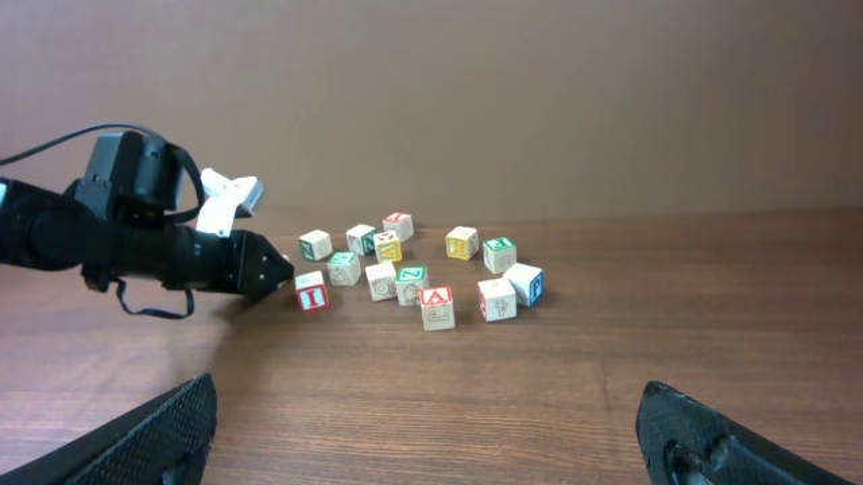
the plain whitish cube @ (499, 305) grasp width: 4 cm
